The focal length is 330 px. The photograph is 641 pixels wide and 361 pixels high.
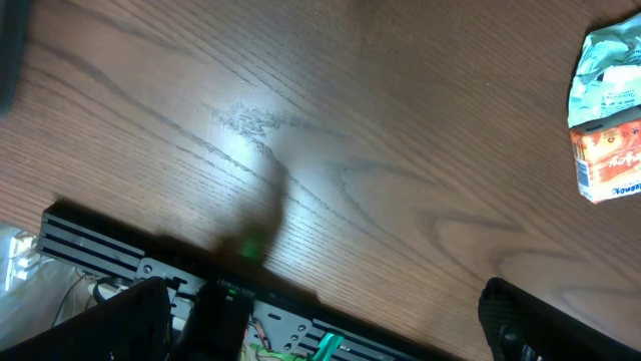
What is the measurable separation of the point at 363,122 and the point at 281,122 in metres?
0.073

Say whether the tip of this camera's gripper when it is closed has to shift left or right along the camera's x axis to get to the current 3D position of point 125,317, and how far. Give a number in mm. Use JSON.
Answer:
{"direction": "left", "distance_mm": 45}

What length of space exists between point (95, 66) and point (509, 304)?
0.333 m

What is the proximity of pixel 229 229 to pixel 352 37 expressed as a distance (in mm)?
226

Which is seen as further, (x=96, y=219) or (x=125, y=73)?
(x=96, y=219)

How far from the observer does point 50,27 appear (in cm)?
26.0

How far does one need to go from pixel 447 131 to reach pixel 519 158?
0.079 m

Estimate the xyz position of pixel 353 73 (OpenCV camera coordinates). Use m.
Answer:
(0.026, -0.091, 0.276)

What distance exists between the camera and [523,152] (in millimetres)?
308

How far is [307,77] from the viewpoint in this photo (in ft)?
0.910

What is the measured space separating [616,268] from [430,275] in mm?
214

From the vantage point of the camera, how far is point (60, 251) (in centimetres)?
34.2

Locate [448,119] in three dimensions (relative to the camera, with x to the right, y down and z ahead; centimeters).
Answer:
(11.4, -5.6, 29.4)

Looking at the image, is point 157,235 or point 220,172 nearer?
point 220,172

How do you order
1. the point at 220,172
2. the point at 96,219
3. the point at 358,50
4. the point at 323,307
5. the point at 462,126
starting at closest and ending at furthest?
the point at 358,50 < the point at 462,126 < the point at 220,172 < the point at 96,219 < the point at 323,307

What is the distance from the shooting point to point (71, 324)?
6.5 cm

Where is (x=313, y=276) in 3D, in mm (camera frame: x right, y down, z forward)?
(-10, 111, 379)

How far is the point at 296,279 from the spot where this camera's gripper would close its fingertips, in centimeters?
29.9

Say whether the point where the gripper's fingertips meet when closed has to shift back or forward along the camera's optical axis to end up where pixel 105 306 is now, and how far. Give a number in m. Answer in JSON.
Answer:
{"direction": "back", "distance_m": 0.023}

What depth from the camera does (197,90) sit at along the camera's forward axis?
28.2 cm

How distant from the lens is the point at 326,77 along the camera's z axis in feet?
0.910

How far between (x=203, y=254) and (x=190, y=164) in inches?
4.33

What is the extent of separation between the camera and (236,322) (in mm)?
338

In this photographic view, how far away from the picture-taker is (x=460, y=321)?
0.412 m

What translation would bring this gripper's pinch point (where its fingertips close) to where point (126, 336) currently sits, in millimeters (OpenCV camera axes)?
(-46, 4, -18)

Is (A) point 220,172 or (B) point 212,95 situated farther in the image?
(A) point 220,172

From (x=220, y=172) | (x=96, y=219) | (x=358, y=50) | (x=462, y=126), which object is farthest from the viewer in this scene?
(x=96, y=219)
